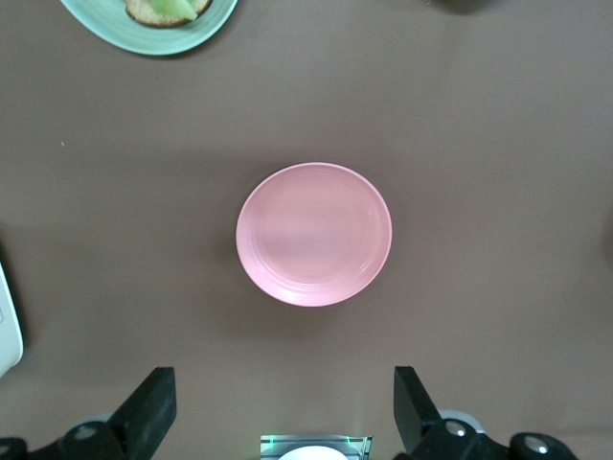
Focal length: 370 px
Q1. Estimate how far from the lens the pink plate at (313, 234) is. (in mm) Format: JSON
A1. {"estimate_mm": 496}

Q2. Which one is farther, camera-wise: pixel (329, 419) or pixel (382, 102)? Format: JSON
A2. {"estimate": "pixel (329, 419)"}

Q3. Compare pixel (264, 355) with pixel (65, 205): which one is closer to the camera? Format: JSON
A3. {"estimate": "pixel (65, 205)"}

